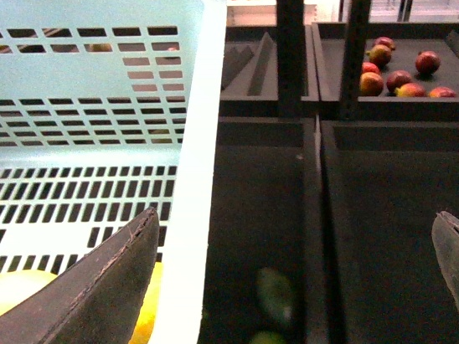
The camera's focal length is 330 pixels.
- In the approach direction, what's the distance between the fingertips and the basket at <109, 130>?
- 25.6 centimeters.
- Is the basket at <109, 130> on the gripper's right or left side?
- Left.
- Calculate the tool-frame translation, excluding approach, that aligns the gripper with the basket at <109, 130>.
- 18.8 centimeters left and 10.1 centimeters down.
